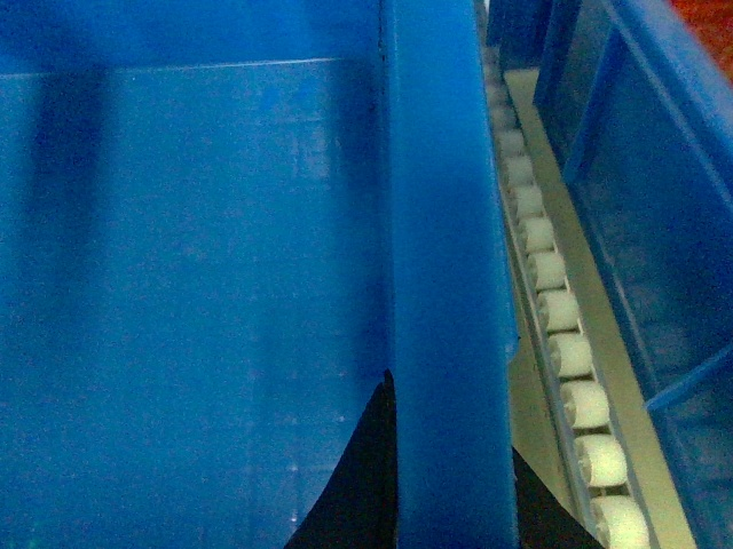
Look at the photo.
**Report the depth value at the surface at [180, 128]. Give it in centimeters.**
27.1 centimeters.

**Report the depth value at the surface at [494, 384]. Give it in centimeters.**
6.4 centimeters.

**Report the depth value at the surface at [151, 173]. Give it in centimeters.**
26.0 centimeters.

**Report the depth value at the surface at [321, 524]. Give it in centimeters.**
6.2 centimeters.

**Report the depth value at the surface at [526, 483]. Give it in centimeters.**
6.6 centimeters.

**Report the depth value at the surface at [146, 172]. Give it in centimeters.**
26.0 centimeters.

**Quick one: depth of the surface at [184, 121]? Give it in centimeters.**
27.2 centimeters.

